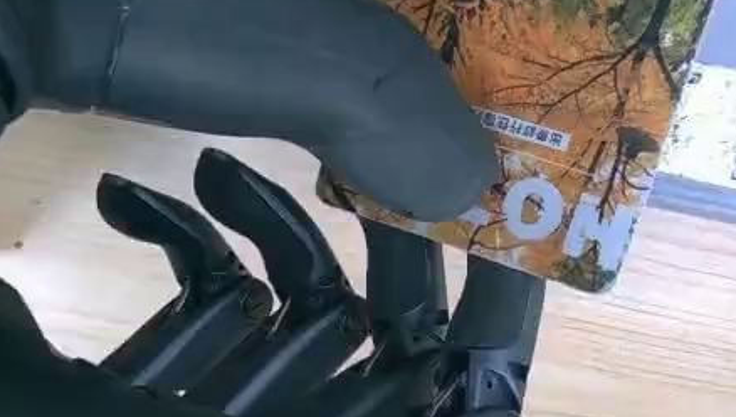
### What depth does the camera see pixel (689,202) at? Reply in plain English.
Relative to the camera, pixel (689,202) sits at a depth of 5.3 inches.

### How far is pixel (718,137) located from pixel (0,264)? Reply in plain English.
Between pixel (718,137) and pixel (0,264), the distance is 8.5 inches.

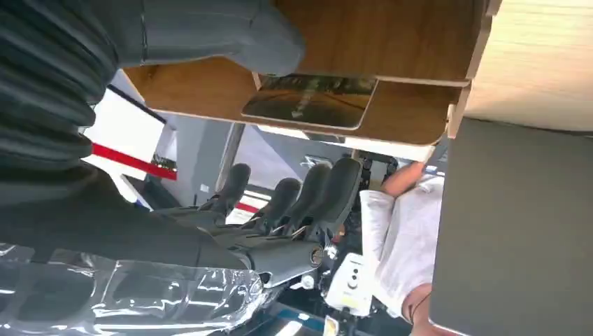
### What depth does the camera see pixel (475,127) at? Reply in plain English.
Relative to the camera, pixel (475,127) sits at a depth of 14.7 inches.

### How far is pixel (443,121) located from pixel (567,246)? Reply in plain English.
Between pixel (443,121) and pixel (567,246), the distance is 9.8 inches.

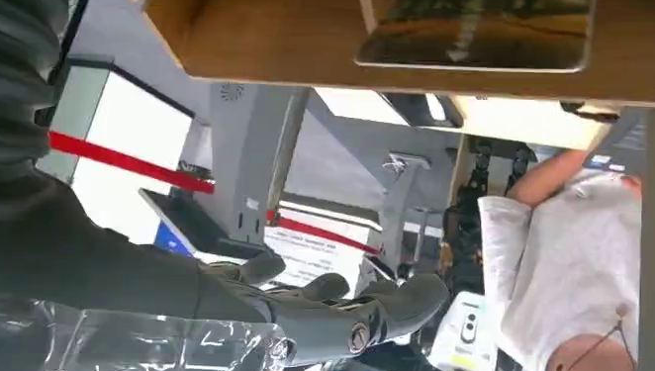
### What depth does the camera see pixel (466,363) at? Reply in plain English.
Relative to the camera, pixel (466,363) sits at a depth of 76.0 inches.

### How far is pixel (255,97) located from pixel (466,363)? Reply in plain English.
Between pixel (255,97) and pixel (466,363), the distance is 58.8 inches.

